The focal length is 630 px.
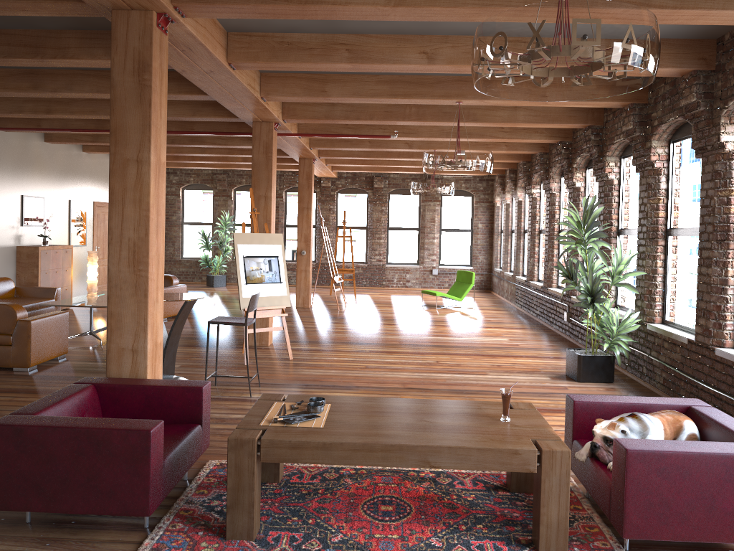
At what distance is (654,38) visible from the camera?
2.58 meters

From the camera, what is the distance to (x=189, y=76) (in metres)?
6.16

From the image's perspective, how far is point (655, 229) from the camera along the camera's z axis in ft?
23.0

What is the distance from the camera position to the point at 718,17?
4274 millimetres

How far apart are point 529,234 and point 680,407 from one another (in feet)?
30.5

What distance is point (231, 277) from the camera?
1809 cm

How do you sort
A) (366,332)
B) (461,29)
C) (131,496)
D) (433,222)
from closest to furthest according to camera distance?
(131,496) → (461,29) → (366,332) → (433,222)

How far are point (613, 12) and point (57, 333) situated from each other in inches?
278

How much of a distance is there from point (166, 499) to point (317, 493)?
0.89 meters

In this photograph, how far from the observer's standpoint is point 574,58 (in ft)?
8.13

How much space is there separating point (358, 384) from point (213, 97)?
3562 millimetres

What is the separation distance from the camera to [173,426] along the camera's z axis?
4003mm

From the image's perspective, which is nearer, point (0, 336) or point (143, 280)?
point (143, 280)

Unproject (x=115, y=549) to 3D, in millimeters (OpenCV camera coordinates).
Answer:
(-1264, 1523, 3185)

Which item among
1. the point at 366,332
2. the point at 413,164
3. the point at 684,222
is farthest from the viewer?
the point at 413,164

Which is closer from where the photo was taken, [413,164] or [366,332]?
[366,332]

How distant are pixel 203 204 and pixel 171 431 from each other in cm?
1494

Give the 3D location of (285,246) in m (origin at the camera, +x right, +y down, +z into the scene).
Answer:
(-2.33, 0.01, 18.16)

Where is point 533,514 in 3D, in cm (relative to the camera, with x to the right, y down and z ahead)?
(88, 141, 334)

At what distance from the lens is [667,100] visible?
654 cm

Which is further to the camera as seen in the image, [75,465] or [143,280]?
[143,280]

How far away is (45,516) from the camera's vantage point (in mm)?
3532

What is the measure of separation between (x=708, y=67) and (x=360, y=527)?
4839 mm
